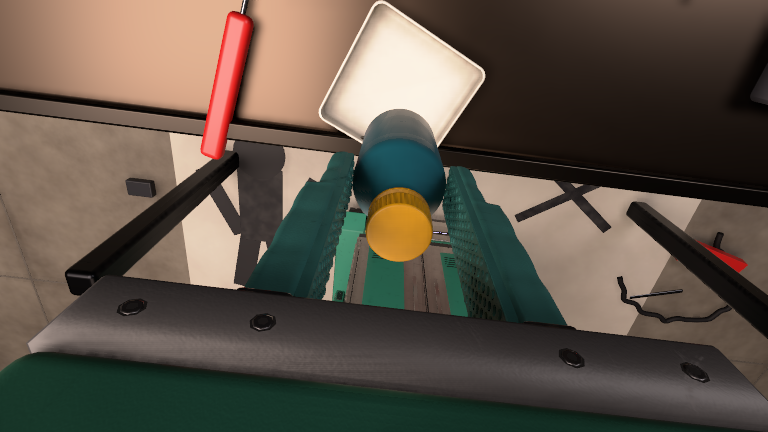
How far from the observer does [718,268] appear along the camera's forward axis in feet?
3.269

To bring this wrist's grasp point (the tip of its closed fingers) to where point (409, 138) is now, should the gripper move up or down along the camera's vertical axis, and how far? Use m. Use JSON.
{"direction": "up", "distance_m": 0.020}

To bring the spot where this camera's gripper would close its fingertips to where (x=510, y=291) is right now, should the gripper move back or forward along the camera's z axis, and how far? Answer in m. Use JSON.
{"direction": "back", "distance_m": 0.100}

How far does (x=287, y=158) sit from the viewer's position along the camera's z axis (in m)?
1.330

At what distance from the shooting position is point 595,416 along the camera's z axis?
0.062 m

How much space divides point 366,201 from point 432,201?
0.107 ft

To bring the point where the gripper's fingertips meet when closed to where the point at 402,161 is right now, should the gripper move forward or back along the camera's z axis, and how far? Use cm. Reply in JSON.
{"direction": "back", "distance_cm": 2.3}

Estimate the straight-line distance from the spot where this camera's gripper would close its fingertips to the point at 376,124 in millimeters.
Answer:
52

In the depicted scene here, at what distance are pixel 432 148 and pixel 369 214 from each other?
64 millimetres

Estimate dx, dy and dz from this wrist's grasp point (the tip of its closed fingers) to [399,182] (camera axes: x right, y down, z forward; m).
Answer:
(-0.001, 0.004, -0.030)

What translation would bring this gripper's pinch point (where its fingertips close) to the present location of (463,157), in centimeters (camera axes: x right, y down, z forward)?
(9.4, -5.6, 28.9)

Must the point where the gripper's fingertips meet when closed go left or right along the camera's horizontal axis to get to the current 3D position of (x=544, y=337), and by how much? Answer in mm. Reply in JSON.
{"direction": "right", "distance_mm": 24}

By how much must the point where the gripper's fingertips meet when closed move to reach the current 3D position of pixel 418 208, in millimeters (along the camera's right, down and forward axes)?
(5, 16, -54)

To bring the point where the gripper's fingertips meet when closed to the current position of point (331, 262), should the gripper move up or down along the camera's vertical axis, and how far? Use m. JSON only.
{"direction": "down", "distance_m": 0.036}

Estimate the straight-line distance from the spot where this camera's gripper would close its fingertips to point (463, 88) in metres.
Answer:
0.311

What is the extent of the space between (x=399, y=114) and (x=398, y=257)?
0.115 m

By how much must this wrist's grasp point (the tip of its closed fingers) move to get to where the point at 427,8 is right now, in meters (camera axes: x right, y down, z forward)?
(0.041, -0.216, 0.229)

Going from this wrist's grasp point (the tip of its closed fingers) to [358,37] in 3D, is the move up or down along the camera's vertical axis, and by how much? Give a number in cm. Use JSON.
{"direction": "up", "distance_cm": 18.0}

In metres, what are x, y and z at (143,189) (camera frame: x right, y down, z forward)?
(-0.859, -0.095, 1.378)

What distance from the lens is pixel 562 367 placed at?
0.232ft
